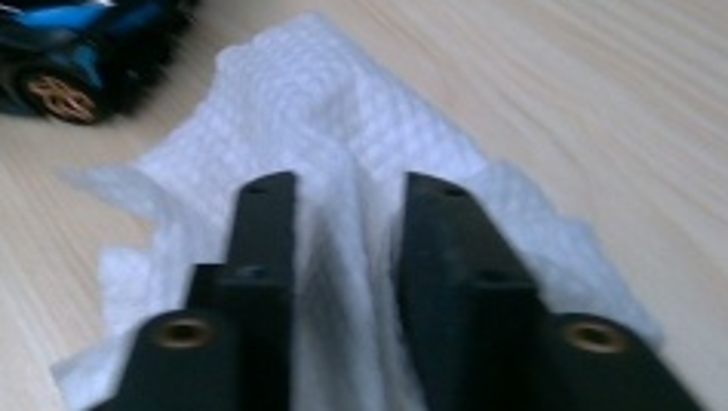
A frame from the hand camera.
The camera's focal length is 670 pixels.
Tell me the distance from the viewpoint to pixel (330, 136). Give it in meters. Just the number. 0.122
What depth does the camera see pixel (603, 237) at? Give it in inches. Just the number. 5.7
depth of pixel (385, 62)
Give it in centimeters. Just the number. 17.3
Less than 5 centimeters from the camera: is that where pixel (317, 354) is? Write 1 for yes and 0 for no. 0
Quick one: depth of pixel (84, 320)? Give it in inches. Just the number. 5.4
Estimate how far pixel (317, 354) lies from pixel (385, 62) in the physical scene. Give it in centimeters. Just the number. 9.5
